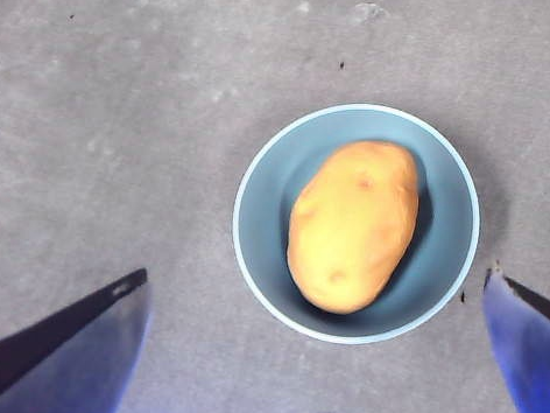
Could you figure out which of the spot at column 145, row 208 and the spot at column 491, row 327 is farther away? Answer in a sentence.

The spot at column 145, row 208 sits farther back.

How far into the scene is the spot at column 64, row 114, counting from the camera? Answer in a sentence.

It's about 390 millimeters away.

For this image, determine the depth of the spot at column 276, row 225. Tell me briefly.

Depth: 301 millimeters.

